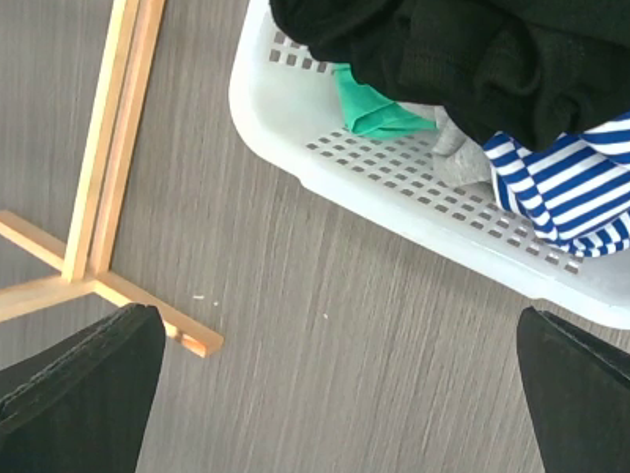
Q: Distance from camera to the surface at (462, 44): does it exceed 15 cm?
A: Yes.
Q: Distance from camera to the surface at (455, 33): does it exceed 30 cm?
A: No.
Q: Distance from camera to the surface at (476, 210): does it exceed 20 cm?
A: Yes.
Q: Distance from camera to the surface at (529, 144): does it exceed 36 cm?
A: No.
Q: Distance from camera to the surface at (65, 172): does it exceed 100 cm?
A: No.
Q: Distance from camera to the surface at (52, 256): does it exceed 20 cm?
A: Yes.
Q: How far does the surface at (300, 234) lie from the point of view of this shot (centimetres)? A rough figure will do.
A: 47
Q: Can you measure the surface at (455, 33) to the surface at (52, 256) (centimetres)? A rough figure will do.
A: 47
